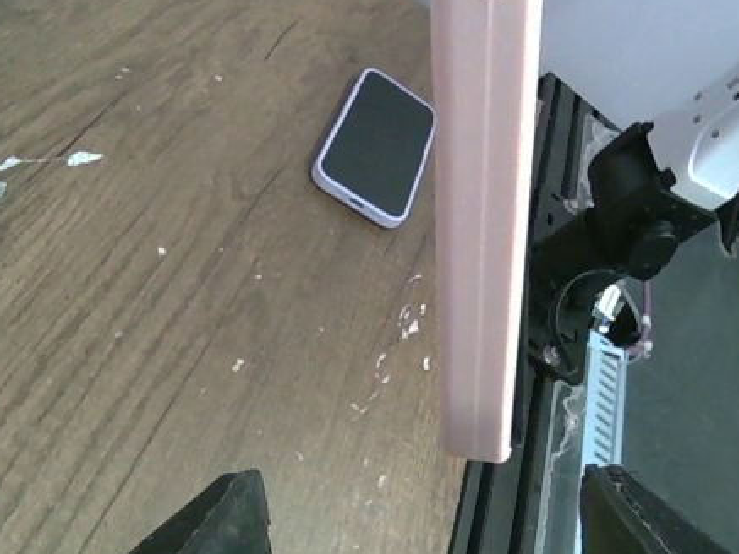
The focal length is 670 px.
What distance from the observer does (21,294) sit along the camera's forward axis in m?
0.33

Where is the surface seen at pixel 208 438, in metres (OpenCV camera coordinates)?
(-0.081, 0.082, 0.344)

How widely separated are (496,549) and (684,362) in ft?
1.02

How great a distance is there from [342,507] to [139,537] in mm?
105

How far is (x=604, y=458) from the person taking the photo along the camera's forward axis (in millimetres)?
481

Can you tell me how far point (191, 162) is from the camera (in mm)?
425

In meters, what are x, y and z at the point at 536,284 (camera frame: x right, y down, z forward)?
(0.136, 0.006, 0.529)

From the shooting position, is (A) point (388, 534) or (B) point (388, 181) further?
(B) point (388, 181)

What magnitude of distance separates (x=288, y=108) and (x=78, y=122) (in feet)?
0.50

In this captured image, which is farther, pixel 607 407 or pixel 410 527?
pixel 607 407

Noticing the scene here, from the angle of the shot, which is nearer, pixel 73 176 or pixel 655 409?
pixel 73 176

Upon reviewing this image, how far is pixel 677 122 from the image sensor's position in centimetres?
42.6

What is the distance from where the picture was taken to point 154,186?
1.320 feet

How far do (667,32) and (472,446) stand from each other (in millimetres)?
721

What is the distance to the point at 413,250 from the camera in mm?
490

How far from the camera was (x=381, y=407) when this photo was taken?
40.6 centimetres

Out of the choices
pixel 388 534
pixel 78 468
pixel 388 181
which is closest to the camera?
pixel 78 468

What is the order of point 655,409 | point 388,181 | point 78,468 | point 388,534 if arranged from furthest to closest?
point 655,409
point 388,181
point 388,534
point 78,468

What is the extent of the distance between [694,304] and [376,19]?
1.412 ft

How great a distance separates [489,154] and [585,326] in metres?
0.49

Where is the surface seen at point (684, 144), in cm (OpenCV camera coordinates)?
(20.4, -8.6, 41.3)

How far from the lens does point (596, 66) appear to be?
2.429 ft

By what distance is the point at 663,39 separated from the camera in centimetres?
69.7
